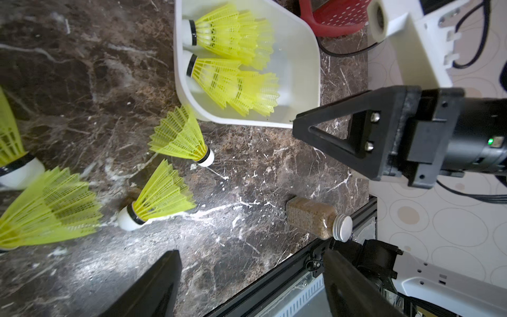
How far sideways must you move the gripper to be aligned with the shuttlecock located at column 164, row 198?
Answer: left: 93 millimetres
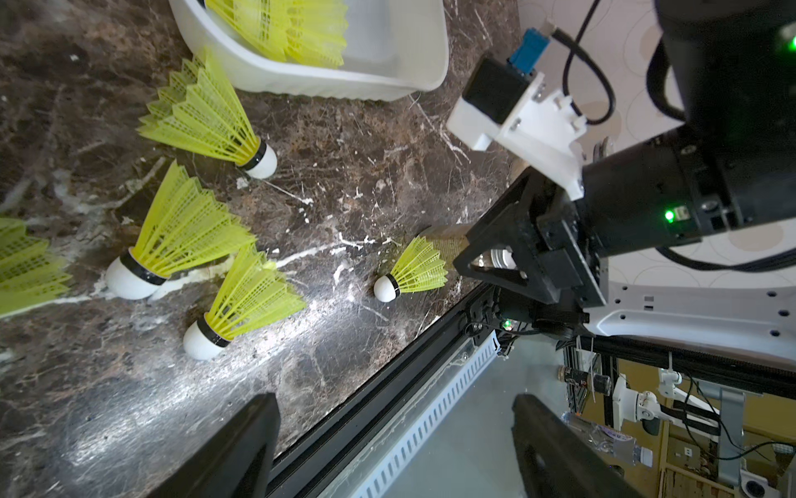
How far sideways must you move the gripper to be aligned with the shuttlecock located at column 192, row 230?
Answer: left: 118 millimetres
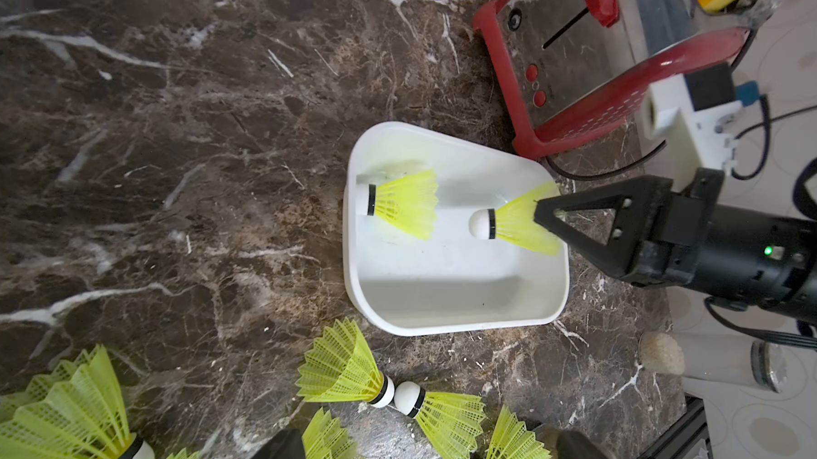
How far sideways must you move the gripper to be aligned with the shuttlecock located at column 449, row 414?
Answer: right: 19 millimetres
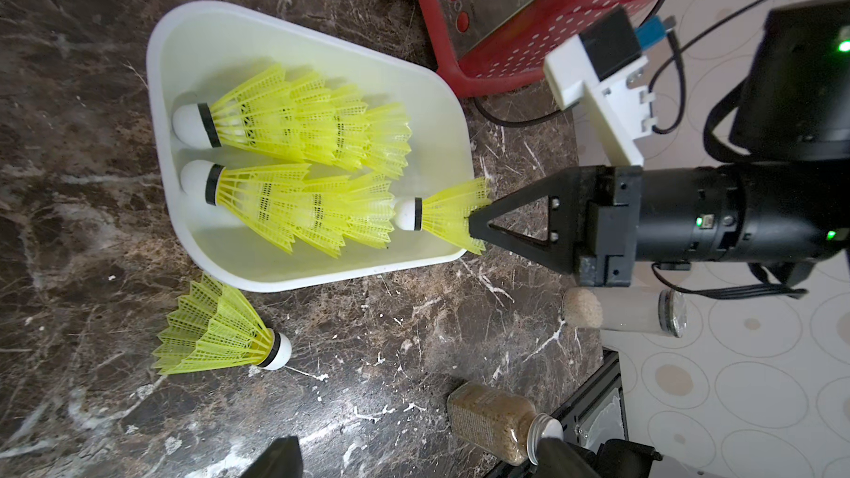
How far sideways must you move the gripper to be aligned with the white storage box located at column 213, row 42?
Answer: left: 128 millimetres
